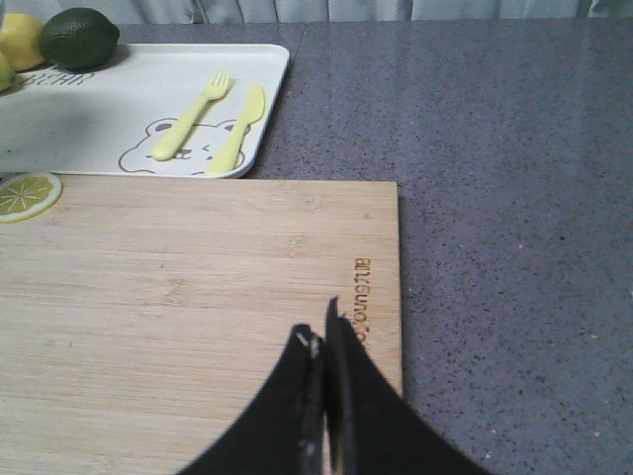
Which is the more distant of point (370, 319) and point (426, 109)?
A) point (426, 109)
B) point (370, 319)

A

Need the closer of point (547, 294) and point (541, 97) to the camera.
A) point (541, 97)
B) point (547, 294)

B

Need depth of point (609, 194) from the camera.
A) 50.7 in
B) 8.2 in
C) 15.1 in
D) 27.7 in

C

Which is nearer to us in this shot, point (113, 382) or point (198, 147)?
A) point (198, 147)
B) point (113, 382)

B

